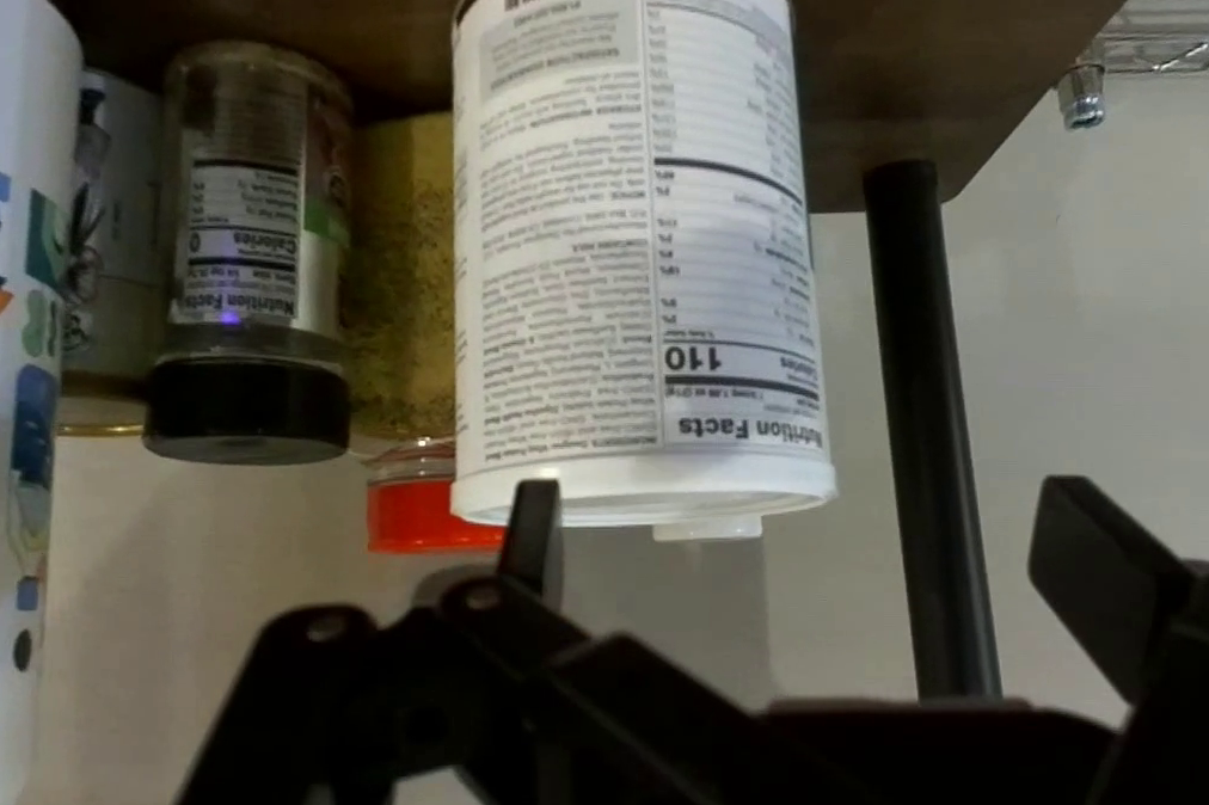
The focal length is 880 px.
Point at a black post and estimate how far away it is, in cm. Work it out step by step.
Position in the image: (928, 419)
Opposite edges: (889, 437), (966, 427)
Size in pixels = √((966 - 889)² + (437 - 427)²) = 78 px
Actual size ≈ 2.8 cm
Distance from the camera = focal length · actual size / size in pixels = 880 · 2.8 / 78 = 31.6 cm
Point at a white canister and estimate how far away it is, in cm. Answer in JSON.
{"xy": [636, 252], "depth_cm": 20.4}
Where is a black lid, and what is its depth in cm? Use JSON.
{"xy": [247, 411], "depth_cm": 24.2}
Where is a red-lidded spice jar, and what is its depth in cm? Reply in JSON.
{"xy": [397, 268], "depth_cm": 28.7}
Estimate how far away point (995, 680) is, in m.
0.32
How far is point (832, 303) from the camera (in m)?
0.50
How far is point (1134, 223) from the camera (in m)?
0.52
